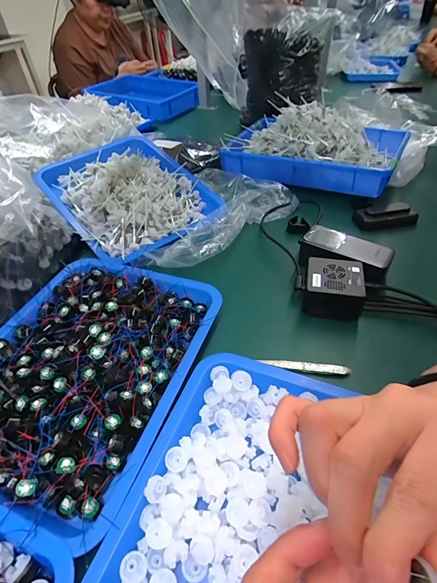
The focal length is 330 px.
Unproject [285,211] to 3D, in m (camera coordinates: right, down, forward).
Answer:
(0.132, -0.157, 0.651)

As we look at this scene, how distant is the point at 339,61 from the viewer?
1.55 m

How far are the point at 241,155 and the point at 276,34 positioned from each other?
371mm

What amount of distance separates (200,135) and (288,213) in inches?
29.87

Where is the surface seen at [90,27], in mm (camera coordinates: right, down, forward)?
(-557, -1145, 1443)

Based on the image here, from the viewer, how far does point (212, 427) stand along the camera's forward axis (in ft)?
1.16

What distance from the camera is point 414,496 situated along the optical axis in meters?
0.12

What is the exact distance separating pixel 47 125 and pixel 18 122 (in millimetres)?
115

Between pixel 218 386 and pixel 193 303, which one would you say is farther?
pixel 193 303

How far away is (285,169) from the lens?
69.0 centimetres

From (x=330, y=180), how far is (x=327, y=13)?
587mm

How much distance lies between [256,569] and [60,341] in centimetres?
34.1

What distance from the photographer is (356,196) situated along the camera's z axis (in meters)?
0.67

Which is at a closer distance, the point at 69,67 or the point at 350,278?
the point at 350,278

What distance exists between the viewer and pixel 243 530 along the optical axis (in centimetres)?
27.7

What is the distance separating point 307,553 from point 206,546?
17.2 centimetres

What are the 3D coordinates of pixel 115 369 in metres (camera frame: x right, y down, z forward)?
(-0.112, 0.085, 0.360)

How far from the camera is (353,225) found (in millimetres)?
609

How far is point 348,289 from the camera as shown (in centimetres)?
43.1

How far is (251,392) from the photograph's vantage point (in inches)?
14.25

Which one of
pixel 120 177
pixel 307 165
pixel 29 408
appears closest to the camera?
pixel 29 408

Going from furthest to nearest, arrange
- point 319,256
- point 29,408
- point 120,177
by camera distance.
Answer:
point 120,177 → point 319,256 → point 29,408

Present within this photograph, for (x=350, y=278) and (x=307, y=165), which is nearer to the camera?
(x=350, y=278)
